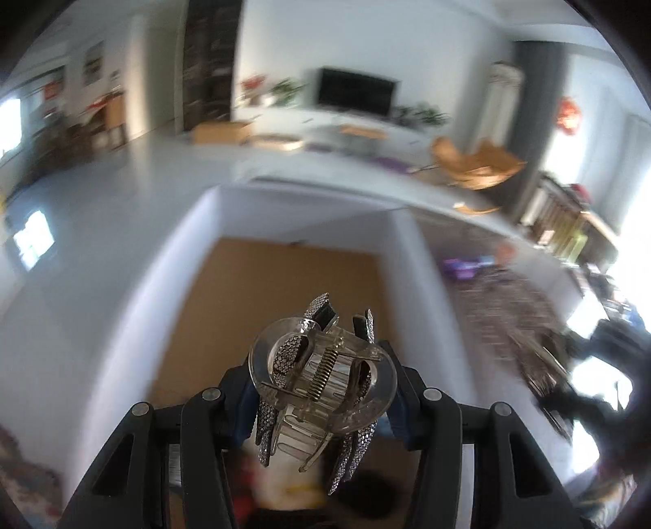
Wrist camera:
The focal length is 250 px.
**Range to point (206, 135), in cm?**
Close to 212.8 centimetres.

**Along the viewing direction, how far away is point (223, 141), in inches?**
Around 86.0 inches.

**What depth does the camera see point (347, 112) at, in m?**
It's about 2.378 metres away.

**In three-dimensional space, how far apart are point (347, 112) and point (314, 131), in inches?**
My estimate is 18.0 inches.

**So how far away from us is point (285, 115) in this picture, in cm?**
Roughly 233.5 centimetres.

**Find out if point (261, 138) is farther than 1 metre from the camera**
yes

